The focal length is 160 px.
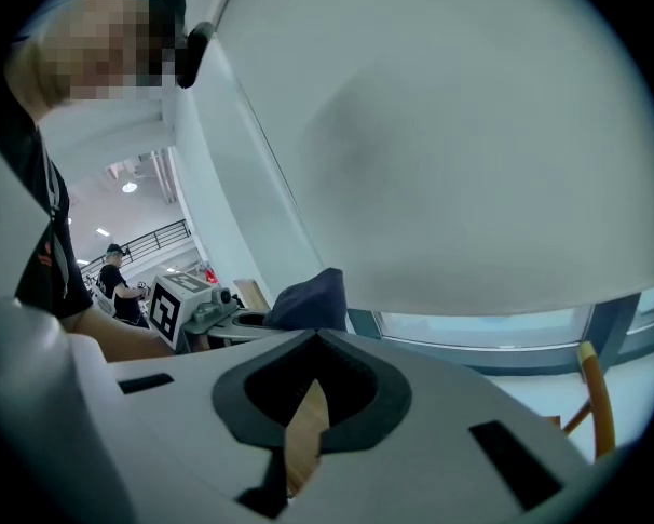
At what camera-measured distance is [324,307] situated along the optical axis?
0.572ft

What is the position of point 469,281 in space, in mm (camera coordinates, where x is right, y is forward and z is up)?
(304, 285, -46)

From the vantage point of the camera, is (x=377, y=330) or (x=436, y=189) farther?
(x=377, y=330)

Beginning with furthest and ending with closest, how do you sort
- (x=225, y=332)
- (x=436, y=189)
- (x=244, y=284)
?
(x=244, y=284)
(x=436, y=189)
(x=225, y=332)

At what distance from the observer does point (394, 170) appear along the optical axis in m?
0.302

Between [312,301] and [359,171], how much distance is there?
332 millimetres

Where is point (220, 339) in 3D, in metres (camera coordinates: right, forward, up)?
(-0.110, 0.144, -0.083)

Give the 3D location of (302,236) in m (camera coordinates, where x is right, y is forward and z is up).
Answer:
(-0.093, 0.609, 0.099)

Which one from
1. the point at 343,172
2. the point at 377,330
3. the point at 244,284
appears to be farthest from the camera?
the point at 377,330

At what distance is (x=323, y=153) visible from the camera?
398 mm

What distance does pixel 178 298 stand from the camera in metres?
0.131

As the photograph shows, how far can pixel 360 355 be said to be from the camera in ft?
0.243

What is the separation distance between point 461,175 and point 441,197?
55 millimetres

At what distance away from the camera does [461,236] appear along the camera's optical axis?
0.268 meters

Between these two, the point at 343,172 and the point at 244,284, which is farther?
the point at 244,284

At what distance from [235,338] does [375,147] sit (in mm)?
417

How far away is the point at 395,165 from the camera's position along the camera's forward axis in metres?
0.296

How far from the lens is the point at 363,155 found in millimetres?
330

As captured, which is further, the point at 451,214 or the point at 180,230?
the point at 180,230

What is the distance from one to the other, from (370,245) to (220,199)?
0.537m

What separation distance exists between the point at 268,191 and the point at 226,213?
6.82 inches

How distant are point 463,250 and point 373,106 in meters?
0.352

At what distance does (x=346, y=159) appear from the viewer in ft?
1.188
